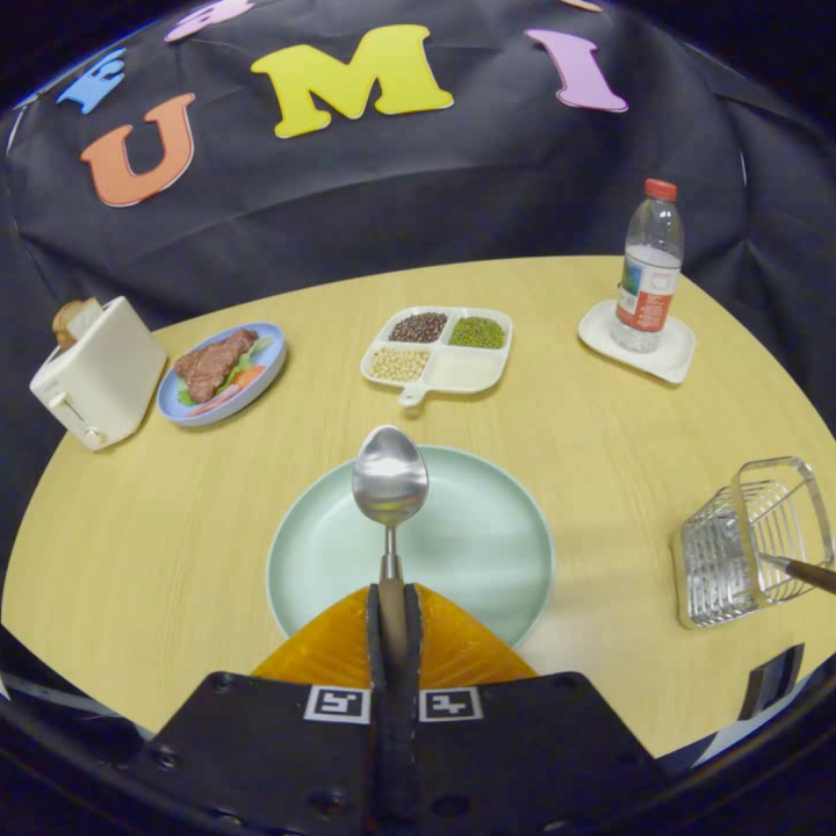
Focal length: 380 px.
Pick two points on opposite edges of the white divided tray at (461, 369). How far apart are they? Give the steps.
Real size ~ 16.1 cm
Edge pixels: (364, 356), (507, 356)
Apparent size = 507 - 364 = 143 px
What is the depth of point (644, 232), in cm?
25.2
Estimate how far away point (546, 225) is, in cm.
63.9
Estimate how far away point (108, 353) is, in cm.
37.2
